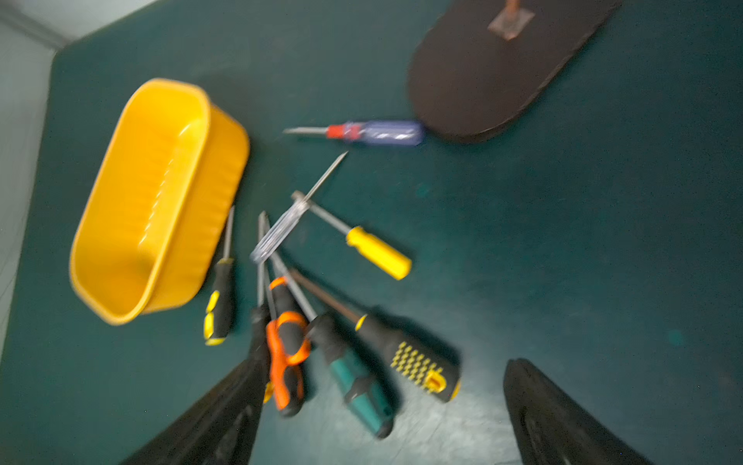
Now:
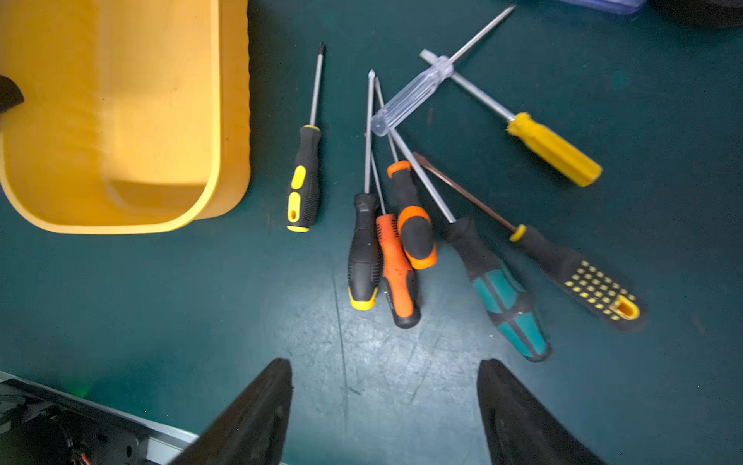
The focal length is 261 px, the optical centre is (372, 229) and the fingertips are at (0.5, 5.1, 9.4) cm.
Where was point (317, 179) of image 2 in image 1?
[230, 298]
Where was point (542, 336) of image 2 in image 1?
[378, 414]
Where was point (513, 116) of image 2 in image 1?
[349, 230]
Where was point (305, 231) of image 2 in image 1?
[222, 341]
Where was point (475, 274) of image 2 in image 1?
[328, 364]
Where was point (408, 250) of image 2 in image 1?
[283, 349]
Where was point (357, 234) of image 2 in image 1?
[252, 340]
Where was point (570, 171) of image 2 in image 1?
[386, 268]
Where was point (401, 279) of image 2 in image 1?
[280, 374]
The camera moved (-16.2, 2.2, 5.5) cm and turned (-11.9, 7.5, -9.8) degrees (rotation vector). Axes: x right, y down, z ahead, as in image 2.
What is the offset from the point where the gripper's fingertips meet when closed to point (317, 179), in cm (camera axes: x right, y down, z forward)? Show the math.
In image 1: (230, 298)
Lens distortion: small
Without the rotation = (230, 298) rotated by (11.9, -7.5, 9.8) degrees = (180, 216)
Disparity in x = 180 - 317 = -137 px
Pixels from centre = 180 - 372 = -192 px
Depth = (focal length * move right - pixels from centre * move ahead) / disparity = (261 * (-16.2) - (-192) * 5.5) / (-137) = (-4228.2 - (-1056)) / (-137) = -3172.2 / (-137) = 23.2 cm
Right of the camera ~ -4.9 cm
Down from the camera ~ -4.1 cm
From the fingertips = (right, down, depth) - fingertips = (-4.9, -4.1, 23.2) - (0.5, 5.1, 9.4) = (-5.4, -9.2, 13.8) cm
If I closed now, would that point be between the fingertips? no
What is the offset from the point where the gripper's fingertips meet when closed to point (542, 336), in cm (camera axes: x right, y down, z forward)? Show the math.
In image 1: (378, 414)
Lens distortion: small
Without the rotation = (378, 414) rotated by (11.9, -7.5, 9.8) degrees = (321, 340)
Disparity in x = 321 - 542 = -221 px
Pixels from centre = 321 - 372 = -51 px
Depth = (focal length * move right - pixels from centre * move ahead) / disparity = (261 * (-16.2) - (-51) * 5.5) / (-221) = (-4228.2 - (-280.5)) / (-221) = -3947.7 / (-221) = 17.9 cm
Right of the camera ~ 11.7 cm
Down from the camera ~ 6.9 cm
From the fingertips = (right, down, depth) - fingertips = (11.7, 6.9, 17.9) - (0.5, 5.1, 9.4) = (11.2, 1.8, 8.5) cm
If I closed now, would that point be between the fingertips? no
